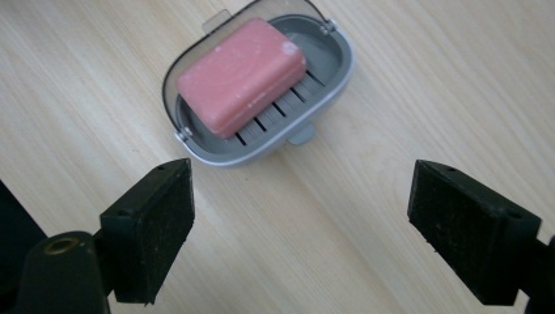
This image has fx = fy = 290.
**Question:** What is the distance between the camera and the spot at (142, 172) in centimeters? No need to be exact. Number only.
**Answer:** 23

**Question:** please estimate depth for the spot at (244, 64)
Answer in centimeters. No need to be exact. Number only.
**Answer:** 18

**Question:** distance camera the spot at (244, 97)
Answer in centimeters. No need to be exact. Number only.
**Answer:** 18

